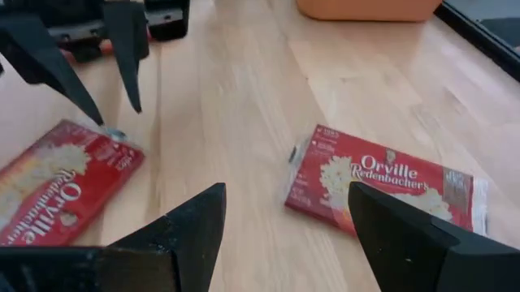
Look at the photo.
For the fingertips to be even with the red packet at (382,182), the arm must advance 4 inches.
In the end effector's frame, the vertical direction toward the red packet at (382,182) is down.
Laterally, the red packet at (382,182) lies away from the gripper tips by 4 inches right.
